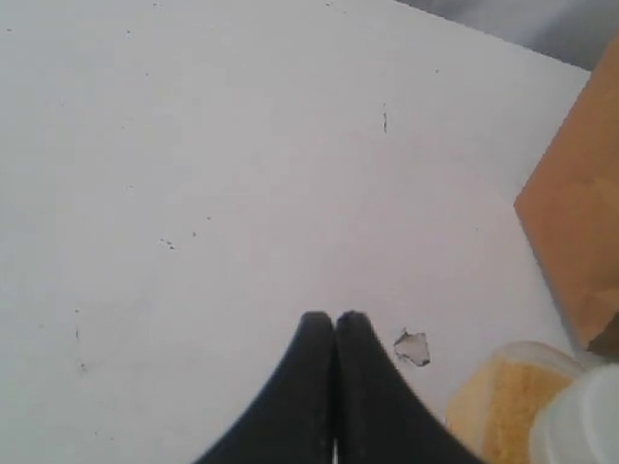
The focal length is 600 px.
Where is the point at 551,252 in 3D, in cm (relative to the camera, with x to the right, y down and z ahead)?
(15.8, 1.3, 39.1)

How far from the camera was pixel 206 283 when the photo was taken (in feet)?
1.05

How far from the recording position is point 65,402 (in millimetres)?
255

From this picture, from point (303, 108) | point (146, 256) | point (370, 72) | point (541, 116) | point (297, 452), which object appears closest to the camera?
point (297, 452)

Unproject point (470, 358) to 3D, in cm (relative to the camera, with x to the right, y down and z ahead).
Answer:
(9.1, 7.2, 34.3)

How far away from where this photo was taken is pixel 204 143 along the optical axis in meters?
0.40

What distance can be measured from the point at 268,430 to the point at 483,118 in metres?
0.52

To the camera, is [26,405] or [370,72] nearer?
[26,405]

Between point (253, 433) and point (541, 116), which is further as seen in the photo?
point (541, 116)

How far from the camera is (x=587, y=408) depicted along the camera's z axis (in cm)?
12.6

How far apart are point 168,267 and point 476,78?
0.41 m

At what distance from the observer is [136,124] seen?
391 millimetres

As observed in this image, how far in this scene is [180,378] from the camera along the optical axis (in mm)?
279

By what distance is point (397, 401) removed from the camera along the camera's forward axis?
0.09 meters

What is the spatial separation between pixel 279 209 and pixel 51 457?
188mm

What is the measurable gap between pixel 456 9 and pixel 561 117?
244 mm

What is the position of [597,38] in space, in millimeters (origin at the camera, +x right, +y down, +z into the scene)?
(370, -249, 752)

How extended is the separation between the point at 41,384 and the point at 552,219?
31.3 centimetres

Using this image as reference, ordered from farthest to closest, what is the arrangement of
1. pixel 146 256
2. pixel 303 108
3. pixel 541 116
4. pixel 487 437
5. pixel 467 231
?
pixel 541 116 → pixel 303 108 → pixel 467 231 → pixel 146 256 → pixel 487 437

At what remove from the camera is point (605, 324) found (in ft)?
1.10

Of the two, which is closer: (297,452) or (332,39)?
(297,452)

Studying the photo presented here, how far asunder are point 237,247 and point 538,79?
458 mm

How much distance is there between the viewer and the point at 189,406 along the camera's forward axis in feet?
0.89
